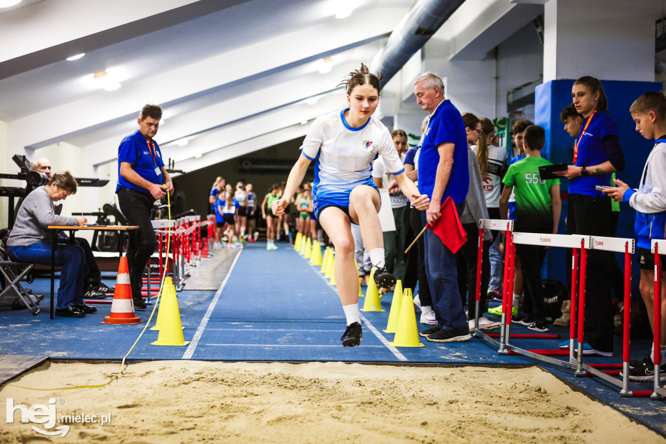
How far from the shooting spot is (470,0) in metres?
9.86

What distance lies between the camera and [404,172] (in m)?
4.03

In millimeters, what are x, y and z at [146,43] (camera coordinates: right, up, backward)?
(-2892, 2751, -9289)

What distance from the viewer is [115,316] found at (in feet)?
16.9

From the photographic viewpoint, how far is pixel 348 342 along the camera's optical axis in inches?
142

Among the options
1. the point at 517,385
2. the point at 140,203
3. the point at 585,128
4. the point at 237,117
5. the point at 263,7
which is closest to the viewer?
the point at 517,385

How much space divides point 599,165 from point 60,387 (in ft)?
12.3

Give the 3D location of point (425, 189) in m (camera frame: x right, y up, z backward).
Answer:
(0.71, 0.25, -4.61)

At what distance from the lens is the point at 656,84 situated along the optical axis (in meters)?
6.50

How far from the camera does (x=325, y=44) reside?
11.5 meters

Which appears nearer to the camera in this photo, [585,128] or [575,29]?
[585,128]

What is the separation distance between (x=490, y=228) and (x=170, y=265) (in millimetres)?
4475

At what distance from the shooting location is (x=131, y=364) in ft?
11.8

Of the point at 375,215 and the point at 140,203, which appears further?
the point at 140,203

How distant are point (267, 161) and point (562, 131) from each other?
70.9ft

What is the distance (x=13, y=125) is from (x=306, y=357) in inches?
338

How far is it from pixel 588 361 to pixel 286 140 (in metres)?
20.7

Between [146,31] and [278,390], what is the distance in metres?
5.47

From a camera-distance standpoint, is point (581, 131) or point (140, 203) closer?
point (581, 131)

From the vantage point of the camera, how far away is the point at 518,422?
272 centimetres

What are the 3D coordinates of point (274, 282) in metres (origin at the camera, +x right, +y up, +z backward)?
(-0.81, -0.85, -8.38)

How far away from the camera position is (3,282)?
6.30 meters

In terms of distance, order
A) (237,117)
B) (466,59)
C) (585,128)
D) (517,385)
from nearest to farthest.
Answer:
(517,385) → (585,128) → (466,59) → (237,117)
